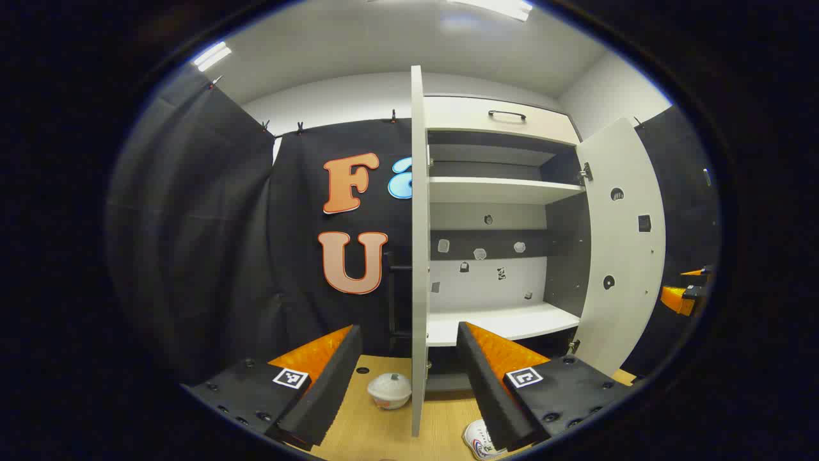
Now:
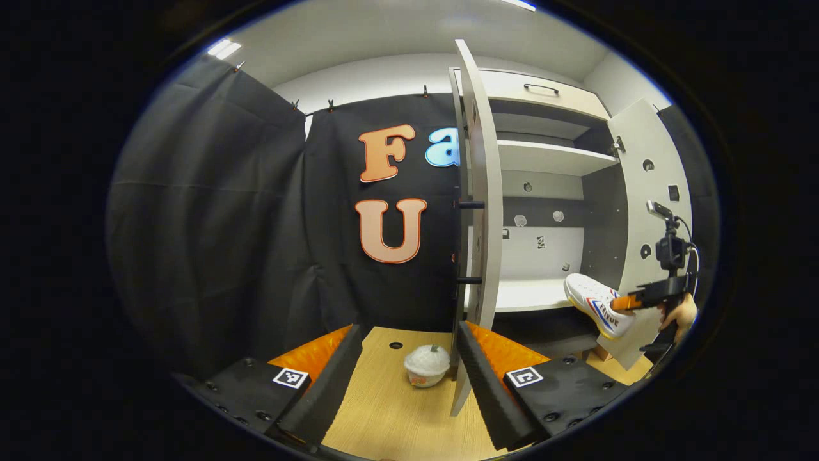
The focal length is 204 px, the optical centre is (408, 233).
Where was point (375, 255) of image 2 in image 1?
[338, 285]
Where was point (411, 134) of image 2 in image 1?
[375, 164]
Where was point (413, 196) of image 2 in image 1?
[374, 229]
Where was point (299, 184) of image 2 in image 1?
[264, 212]
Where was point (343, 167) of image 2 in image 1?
[307, 196]
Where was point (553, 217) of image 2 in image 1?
[514, 248]
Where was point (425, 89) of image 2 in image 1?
[393, 114]
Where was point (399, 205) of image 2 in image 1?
[361, 237]
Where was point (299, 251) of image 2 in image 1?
[265, 280]
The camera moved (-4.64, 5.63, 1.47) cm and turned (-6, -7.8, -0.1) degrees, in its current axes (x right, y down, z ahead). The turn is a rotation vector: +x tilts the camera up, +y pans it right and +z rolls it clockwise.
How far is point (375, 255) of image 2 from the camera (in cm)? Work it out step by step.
Same point in image 1: (338, 285)
Lens distortion: too large to triangulate
Depth by eye ~ 83.1 cm
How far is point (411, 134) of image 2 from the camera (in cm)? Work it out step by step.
Same point in image 1: (375, 164)
Lens distortion: too large to triangulate
Depth by eye ~ 81.2 cm
